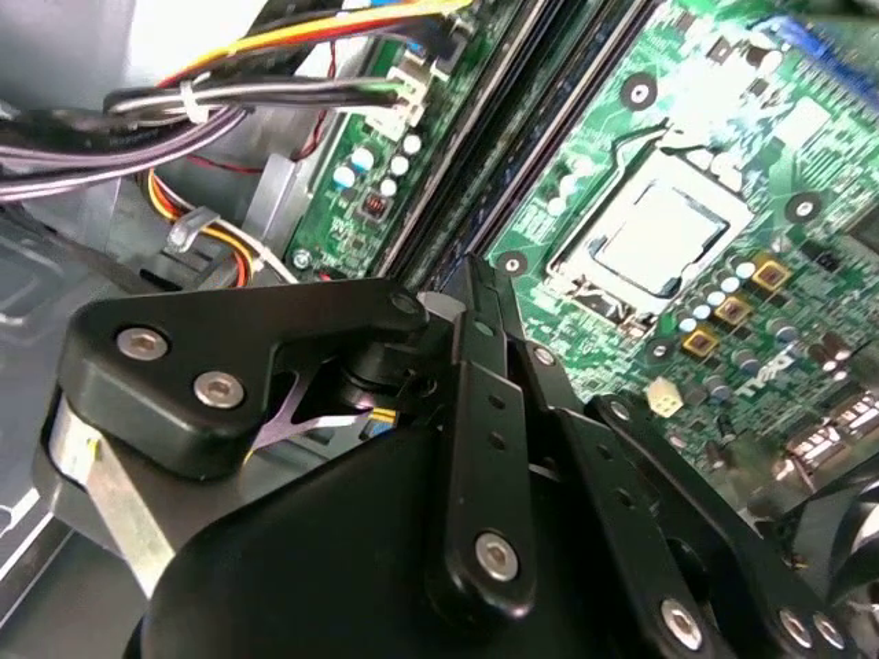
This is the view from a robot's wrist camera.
To get the green board located at 822,151 out of the picture by the shortest sideways route, do I slide it right or left?
A. right
B. left
A
If this photo were rotated 90 degrees clockwise, would the CPU socket end up nearer the top or bottom?
A. bottom
B. top
A
